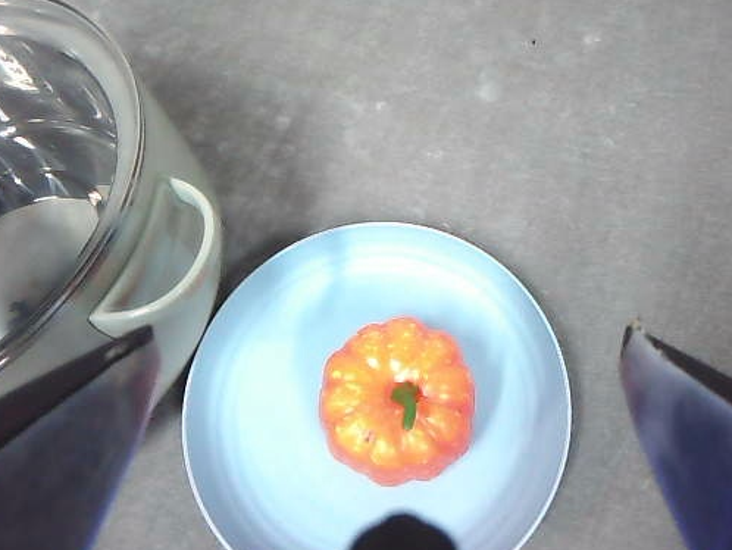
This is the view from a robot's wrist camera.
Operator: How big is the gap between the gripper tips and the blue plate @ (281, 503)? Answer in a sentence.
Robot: The gap between the jaw tips and the blue plate is about 24.5 cm.
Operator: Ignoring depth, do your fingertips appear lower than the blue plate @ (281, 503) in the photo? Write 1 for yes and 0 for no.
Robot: 0.
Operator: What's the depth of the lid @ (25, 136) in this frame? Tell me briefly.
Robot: The lid lies at roughly 38.5 cm from the camera.
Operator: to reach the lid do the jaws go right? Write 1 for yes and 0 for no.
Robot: 0
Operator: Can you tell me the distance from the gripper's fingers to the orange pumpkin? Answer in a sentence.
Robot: The gap between the jaw tips and the orange pumpkin is about 18.3 cm.
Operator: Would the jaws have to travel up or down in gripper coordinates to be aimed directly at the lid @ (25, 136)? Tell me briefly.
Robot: Move the gripper down.
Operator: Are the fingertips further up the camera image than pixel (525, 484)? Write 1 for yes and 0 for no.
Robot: 1.
